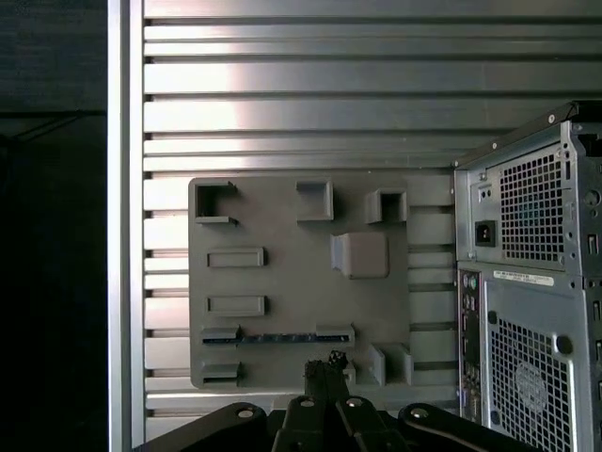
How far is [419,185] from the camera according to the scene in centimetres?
38.2

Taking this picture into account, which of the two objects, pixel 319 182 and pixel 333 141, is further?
pixel 333 141

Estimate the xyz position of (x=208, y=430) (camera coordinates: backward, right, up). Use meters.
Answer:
(-0.093, -0.023, -0.050)

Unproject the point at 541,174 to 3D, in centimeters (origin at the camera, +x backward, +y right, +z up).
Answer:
(-26.3, 17.2, 4.0)

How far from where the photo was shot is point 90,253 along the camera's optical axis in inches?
46.67

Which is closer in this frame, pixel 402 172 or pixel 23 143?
pixel 402 172

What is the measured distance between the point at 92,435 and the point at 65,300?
43.7 cm

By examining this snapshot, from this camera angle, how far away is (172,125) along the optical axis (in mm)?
380

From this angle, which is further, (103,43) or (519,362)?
(103,43)

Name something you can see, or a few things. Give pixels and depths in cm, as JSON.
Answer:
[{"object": "slatted metal bench", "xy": [283, 94], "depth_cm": 38.3}]

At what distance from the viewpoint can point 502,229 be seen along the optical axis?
12.34 inches

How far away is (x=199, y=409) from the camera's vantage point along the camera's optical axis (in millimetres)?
369

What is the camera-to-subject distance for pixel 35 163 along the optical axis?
1.196 m

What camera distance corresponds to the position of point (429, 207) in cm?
38.3

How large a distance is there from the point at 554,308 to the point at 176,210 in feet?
1.081

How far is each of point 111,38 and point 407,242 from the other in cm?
37.1

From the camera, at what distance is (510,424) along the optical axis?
0.284m

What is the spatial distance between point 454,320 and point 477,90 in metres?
0.239
